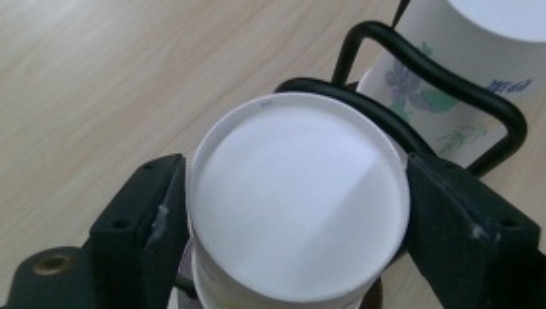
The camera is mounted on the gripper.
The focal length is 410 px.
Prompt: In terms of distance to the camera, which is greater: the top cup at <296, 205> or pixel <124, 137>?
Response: Pixel <124, 137>

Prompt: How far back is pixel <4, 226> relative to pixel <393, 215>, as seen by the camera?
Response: 150 mm

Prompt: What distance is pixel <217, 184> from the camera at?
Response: 87 mm

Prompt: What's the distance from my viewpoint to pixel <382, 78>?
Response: 178 mm

